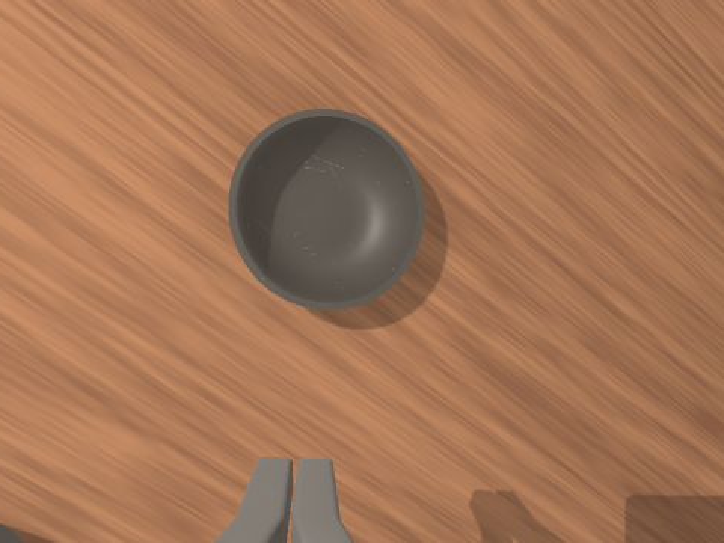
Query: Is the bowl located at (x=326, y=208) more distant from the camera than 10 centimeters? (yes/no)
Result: yes
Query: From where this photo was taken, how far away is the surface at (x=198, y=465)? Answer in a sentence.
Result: Along the camera's viewing axis, the surface at (x=198, y=465) is 24.5 centimeters out.
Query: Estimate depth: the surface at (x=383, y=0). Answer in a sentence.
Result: Measured from the camera, the surface at (x=383, y=0) is 27.0 centimeters away.
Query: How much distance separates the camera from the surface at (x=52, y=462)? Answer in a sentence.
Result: As far as I can tell, the surface at (x=52, y=462) is 22.9 centimeters from the camera.
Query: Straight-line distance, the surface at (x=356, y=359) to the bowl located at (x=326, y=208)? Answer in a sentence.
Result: The actual distance between the surface at (x=356, y=359) and the bowl located at (x=326, y=208) is close to 6.8 centimeters.
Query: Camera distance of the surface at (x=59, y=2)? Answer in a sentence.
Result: As far as I can tell, the surface at (x=59, y=2) is 23.1 centimeters from the camera.
